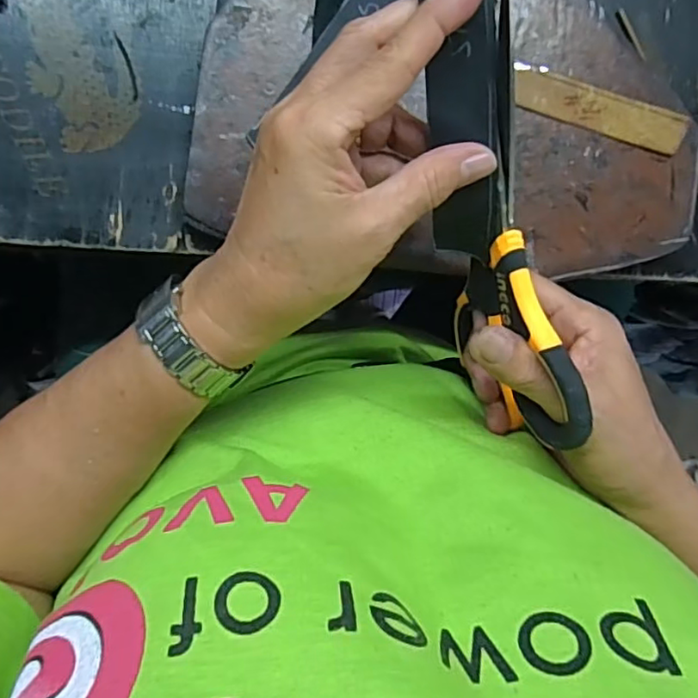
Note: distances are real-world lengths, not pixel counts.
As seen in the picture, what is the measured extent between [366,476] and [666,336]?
28.09 inches

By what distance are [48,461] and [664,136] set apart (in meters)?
0.349

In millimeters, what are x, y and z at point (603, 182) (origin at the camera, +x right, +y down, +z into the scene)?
(136, -92, 324)

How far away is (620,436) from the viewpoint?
0.876 ft

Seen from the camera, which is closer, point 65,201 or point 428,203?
point 428,203

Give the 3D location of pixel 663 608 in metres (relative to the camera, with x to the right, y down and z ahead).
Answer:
(0.101, 0.082, 0.217)

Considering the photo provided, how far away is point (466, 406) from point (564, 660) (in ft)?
0.437

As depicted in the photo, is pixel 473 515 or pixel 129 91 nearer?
pixel 473 515

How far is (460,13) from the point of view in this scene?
0.668 ft

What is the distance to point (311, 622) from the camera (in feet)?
0.623

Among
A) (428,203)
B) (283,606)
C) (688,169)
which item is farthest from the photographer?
(688,169)

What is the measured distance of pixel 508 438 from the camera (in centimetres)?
30.5

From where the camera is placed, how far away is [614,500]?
0.952 feet

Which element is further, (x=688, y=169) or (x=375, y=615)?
(x=688, y=169)

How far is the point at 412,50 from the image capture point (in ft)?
0.667

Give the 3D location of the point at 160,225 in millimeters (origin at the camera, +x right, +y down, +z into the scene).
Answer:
(-99, -66, 300)

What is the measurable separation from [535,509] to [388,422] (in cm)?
7.1

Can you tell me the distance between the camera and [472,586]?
8.71 inches

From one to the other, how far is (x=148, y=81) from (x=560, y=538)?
0.910 ft

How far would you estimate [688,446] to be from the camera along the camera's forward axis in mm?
1235

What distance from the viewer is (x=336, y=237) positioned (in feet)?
0.718

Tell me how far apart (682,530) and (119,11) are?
36.2 cm

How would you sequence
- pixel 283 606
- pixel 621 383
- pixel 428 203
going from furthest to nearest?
1. pixel 621 383
2. pixel 428 203
3. pixel 283 606
